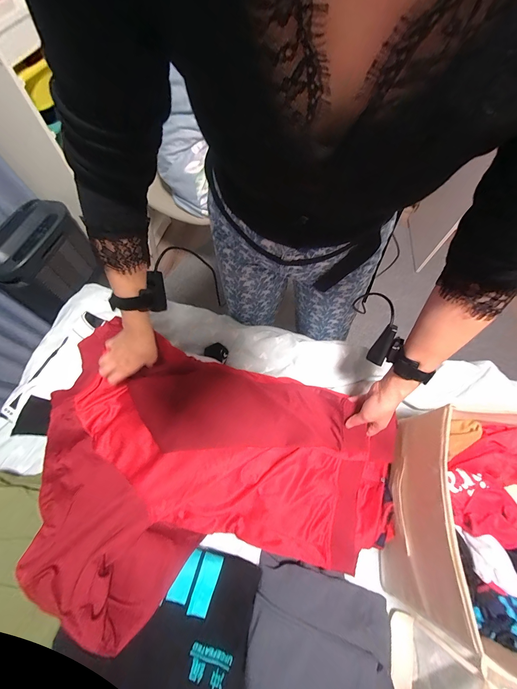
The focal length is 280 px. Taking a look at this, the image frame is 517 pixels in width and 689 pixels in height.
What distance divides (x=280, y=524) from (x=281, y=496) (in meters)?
0.051

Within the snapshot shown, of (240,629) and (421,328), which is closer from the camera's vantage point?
(421,328)

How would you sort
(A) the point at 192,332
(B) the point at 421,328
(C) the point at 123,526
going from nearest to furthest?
1. (B) the point at 421,328
2. (C) the point at 123,526
3. (A) the point at 192,332

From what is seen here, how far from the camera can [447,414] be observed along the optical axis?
440 mm

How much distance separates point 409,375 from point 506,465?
1.047 feet

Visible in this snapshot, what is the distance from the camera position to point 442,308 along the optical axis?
36.5 cm

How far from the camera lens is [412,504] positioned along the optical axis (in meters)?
0.451

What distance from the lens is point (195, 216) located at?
1.099 metres

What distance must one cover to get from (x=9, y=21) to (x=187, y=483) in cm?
124.5

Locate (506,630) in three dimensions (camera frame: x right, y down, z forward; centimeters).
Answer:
(41.4, 47.9, 46.1)

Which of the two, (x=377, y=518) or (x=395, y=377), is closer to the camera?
(x=395, y=377)

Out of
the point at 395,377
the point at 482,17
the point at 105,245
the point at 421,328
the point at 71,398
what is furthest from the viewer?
the point at 71,398

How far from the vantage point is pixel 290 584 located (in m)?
0.500

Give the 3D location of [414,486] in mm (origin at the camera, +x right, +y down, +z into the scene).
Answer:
(260, 238, 461)

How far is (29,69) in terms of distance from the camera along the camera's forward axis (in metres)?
0.794

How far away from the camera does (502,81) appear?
14.3 centimetres

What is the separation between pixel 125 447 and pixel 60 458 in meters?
0.136

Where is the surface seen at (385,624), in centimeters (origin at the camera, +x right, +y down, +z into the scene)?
(22.8, 50.3, 49.6)

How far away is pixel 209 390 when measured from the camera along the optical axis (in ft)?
1.948

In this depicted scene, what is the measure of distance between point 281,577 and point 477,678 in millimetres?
335

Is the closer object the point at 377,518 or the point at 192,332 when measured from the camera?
the point at 377,518

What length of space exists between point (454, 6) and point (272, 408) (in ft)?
1.806

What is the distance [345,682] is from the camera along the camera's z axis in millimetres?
437
